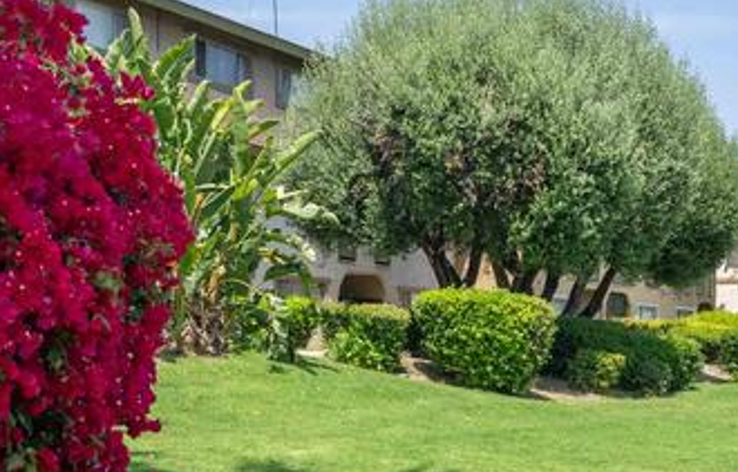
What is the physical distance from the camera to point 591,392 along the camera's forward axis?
2525 cm

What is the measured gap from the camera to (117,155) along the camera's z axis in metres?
3.40

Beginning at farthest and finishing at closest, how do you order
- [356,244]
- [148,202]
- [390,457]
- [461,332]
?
1. [356,244]
2. [461,332]
3. [390,457]
4. [148,202]

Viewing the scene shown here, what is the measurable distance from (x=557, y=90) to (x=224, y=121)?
8.08 m

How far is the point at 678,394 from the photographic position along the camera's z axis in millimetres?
26701

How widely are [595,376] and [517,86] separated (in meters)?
7.04

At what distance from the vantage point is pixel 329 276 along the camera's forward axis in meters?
38.7

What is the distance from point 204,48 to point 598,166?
1693 centimetres

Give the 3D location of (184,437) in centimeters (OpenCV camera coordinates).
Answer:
(-239, 261, 1378)

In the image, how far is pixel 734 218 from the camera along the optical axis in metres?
30.7

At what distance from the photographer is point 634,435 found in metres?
16.5

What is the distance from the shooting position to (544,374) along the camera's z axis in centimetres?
2618

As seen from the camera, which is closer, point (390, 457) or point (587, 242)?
point (390, 457)

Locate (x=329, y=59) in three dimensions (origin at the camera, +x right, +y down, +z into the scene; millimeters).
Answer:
(-976, -4423, 27406)

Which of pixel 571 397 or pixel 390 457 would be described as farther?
pixel 571 397

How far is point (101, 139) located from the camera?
337 centimetres

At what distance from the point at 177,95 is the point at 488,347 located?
8.34 metres

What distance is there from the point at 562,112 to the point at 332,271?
54.8 ft

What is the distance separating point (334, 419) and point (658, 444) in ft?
16.1

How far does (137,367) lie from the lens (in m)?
3.52

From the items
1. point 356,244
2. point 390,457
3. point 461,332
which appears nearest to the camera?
point 390,457

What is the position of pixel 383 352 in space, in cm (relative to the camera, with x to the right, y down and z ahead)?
(31, 248, 2265)
